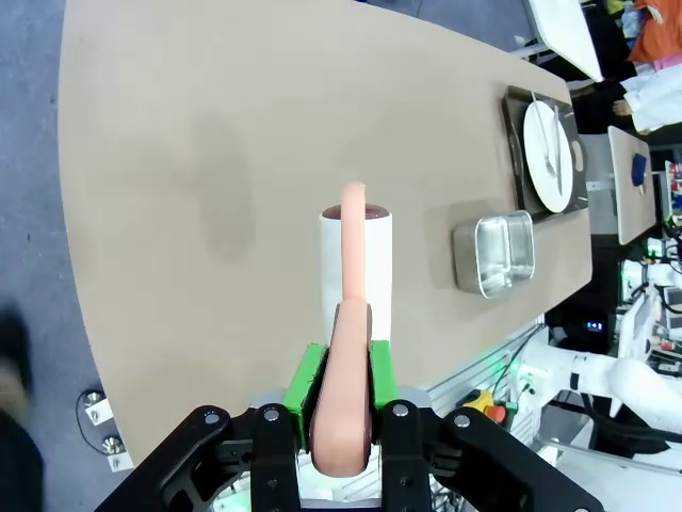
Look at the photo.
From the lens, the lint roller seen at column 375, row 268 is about 20.5 cm away.
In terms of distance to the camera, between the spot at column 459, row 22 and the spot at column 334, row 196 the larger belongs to the spot at column 459, row 22.
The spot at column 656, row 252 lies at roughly 193.8 cm from the camera.
